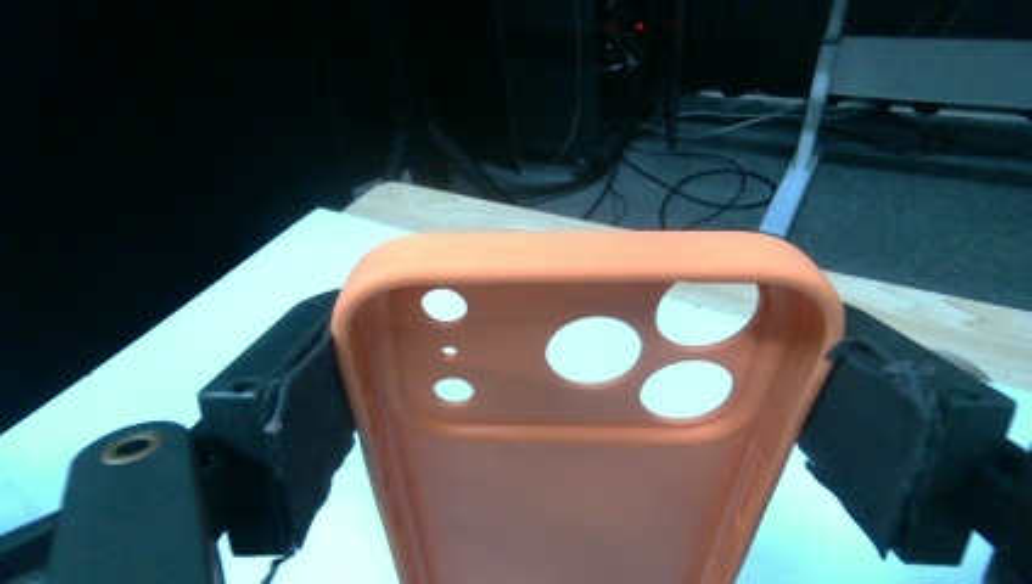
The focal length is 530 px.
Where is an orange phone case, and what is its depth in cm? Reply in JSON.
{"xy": [546, 485], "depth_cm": 10.0}
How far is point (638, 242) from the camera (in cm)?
7.3
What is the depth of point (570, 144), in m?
1.639
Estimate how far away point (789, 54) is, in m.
1.818
